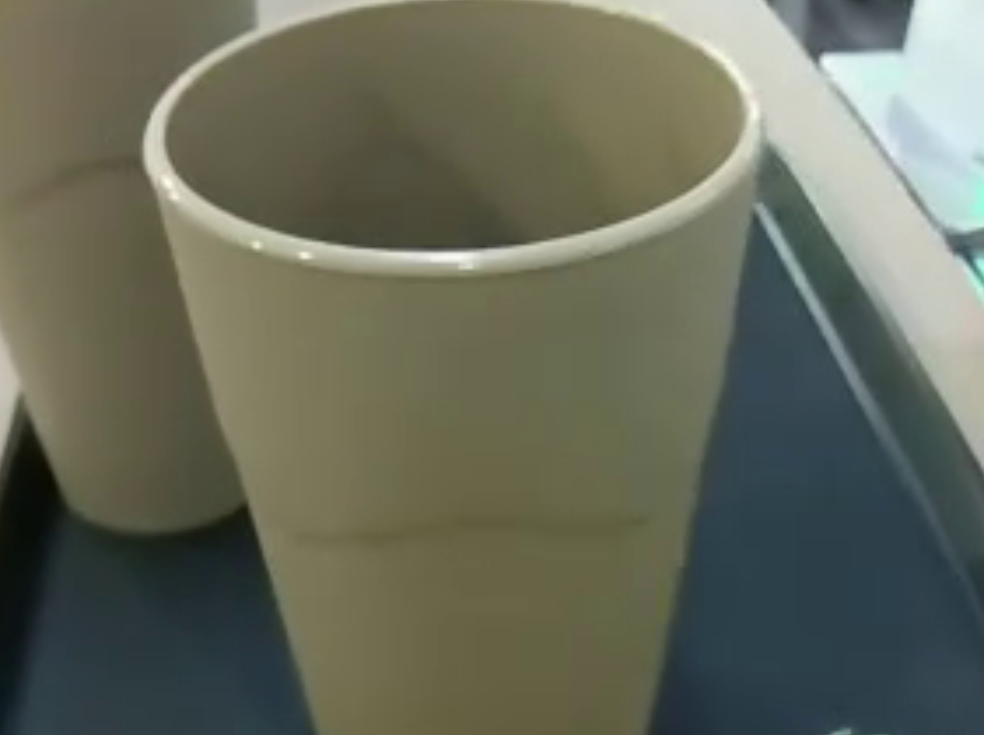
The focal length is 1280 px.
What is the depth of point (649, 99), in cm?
19.8
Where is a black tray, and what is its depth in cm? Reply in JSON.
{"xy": [110, 656], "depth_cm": 30.2}
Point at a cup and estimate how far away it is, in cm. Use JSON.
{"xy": [460, 211], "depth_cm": 22.6}
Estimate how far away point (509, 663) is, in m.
0.191
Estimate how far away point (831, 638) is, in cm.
29.1
